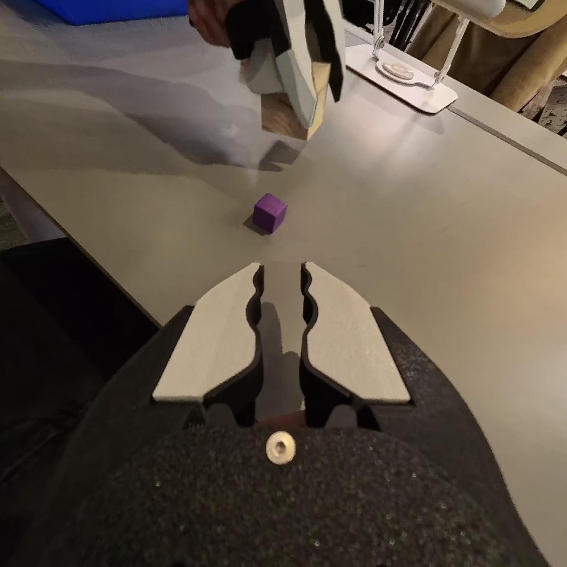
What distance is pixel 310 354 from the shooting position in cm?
7.4

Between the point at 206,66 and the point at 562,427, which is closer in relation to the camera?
the point at 562,427

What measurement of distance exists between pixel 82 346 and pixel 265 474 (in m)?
0.294

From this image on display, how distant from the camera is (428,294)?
205mm

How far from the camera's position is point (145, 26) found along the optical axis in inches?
13.58

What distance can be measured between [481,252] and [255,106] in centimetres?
31.3

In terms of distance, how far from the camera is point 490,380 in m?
0.175

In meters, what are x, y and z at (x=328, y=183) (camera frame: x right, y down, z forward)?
(0.048, -0.107, 0.254)

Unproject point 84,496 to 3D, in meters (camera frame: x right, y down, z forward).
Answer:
(-0.038, 0.041, 0.045)

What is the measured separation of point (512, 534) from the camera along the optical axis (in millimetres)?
42

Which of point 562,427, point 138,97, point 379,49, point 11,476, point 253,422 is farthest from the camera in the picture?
point 379,49

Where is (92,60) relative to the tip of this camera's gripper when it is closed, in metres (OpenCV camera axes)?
(-0.220, -0.247, 0.132)

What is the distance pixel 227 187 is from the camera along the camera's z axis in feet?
0.721

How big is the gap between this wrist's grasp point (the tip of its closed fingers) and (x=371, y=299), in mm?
88

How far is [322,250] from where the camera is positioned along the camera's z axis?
20.6cm

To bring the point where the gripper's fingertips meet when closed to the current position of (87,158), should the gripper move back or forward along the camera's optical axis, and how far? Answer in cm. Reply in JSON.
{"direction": "forward", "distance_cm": 5.9}

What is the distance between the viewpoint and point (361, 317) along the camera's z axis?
8.9 cm

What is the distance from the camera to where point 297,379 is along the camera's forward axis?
0.490 feet

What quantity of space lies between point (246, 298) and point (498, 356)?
0.695 feet

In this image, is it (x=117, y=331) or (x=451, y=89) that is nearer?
(x=117, y=331)

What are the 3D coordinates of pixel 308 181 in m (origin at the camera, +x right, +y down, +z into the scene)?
(0.026, -0.106, 0.248)

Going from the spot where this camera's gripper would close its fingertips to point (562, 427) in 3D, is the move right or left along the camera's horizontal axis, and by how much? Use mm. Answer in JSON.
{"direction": "right", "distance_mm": 198}

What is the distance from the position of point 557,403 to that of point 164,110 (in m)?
0.441

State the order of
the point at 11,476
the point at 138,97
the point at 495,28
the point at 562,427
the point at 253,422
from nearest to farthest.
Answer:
the point at 253,422 < the point at 562,427 < the point at 11,476 < the point at 138,97 < the point at 495,28

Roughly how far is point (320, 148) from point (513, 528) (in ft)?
1.032

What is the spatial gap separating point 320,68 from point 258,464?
274 mm
